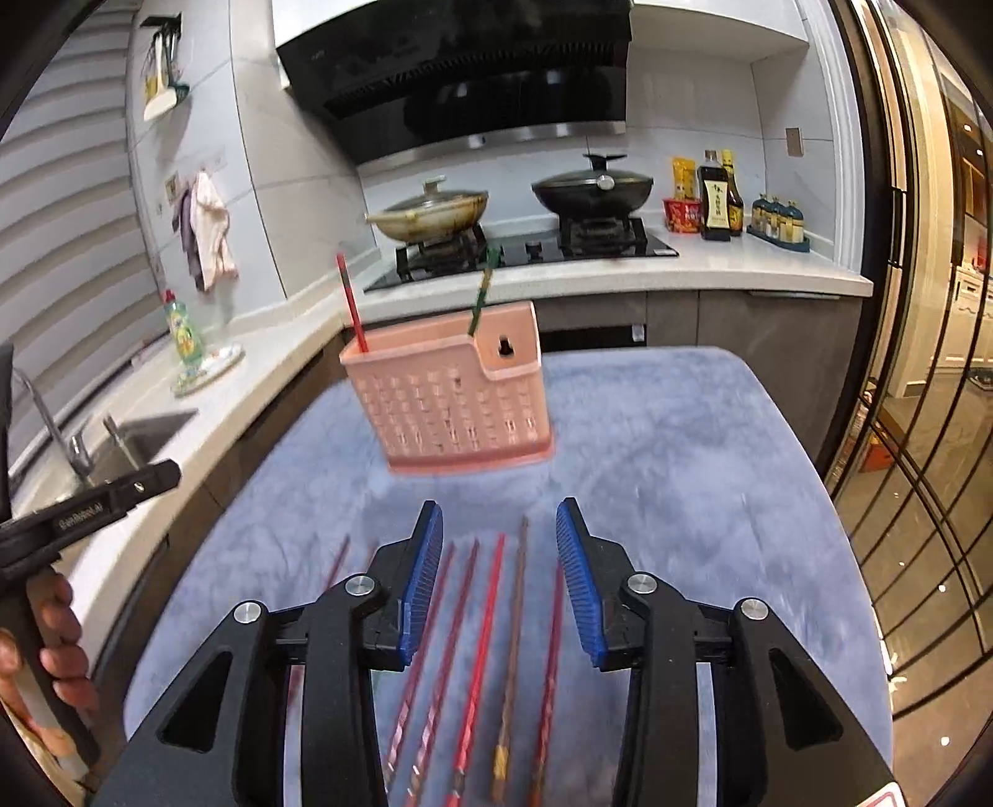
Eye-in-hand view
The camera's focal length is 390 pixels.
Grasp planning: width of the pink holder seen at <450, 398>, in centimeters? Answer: 18.0 cm
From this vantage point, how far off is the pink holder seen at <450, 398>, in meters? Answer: 0.352 m
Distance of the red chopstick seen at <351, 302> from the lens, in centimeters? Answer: 37.5 cm
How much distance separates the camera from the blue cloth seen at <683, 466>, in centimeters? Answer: 34.3 cm
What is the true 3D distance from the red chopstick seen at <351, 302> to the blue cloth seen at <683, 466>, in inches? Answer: 14.9 in
